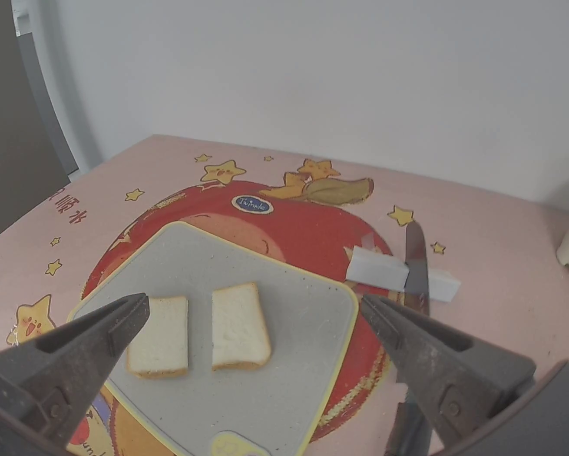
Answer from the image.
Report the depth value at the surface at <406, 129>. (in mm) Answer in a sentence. The depth of the surface at <406, 129> is 339 millimetres.
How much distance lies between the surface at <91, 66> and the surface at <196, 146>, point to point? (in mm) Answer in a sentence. The real-world distance between the surface at <91, 66> and the surface at <196, 146> is approximately 524 millimetres.
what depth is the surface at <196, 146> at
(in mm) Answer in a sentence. The distance from the camera to the surface at <196, 146> is 478 millimetres.
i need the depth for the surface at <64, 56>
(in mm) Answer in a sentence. The estimated depth of the surface at <64, 56> from the camera is 442 millimetres.
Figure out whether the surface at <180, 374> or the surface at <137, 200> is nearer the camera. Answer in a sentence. Comparing the surface at <137, 200> with the surface at <180, 374>, the nearer to the camera is the surface at <180, 374>.
